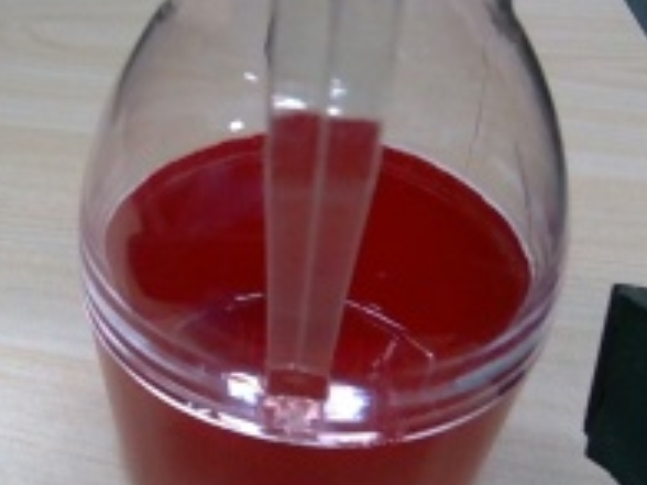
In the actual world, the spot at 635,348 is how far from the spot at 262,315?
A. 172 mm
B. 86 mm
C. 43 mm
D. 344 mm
C

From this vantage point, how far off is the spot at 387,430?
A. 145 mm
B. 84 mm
B

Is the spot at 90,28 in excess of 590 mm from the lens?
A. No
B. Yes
A

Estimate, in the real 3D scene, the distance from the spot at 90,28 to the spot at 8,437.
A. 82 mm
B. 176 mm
B

